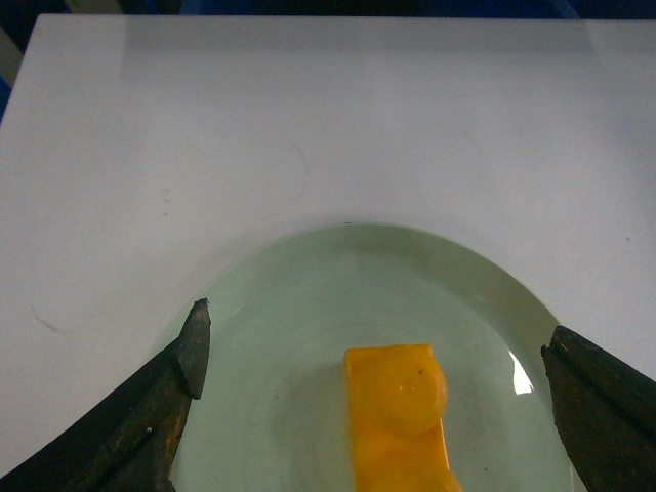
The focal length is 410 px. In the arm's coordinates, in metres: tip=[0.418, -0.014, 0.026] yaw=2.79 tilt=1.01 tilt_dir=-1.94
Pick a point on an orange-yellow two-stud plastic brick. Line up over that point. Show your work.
Orange-yellow two-stud plastic brick: at (400, 420)
Where the gripper would land: (366, 370)
Error right in the picture ≈ 0.010 m
Error up in the picture ≈ -0.015 m
Picture right, in the arm's axes = (cos(yaw), sin(yaw)) = (cos(2.79), sin(2.79)) = (-0.939, 0.344)
Picture up, in the arm's axes = (-sin(yaw), cos(yaw)) = (-0.344, -0.939)
Move = error right × picture right + error up × picture up = 0.010 × (-0.939, 0.344) + (-0.015) × (-0.344, -0.939) = (-0.004, 0.018) m
New position = tip + move = (0.418, -0.014) + (-0.004, 0.018) = (0.414, 0.004) m
Distance to move = √((-0.004)² + 0.018²) = 0.018 m
Already lined up (within 0.02 m)? 0.018 < 0.02, so yes
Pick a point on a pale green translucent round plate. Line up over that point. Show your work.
Pale green translucent round plate: at (309, 297)
Where the gripper would land: (366, 370)
Error right in the picture ≈ -0.020 m
Error up in the picture ≈ 0.043 m
Picture right, in the arm's axes = (cos(yaw), sin(yaw)) = (cos(2.79), sin(2.79)) = (-0.939, 0.344)
Picture up, in the arm's axes = (-sin(yaw), cos(yaw)) = (-0.344, -0.939)
Move = error right × picture right + error up × picture up = -0.020 × (-0.939, 0.344) + 0.043 × (-0.344, -0.939) = (0.004, -0.047) m
New position = tip + move = (0.418, -0.014) + (0.004, -0.047) = (0.422, -0.061) m
Distance to move = √(0.004² + (-0.047)²) = 0.047 m
Already lined up (within 0.02 m)? 0.047 ≥ 0.02, so no
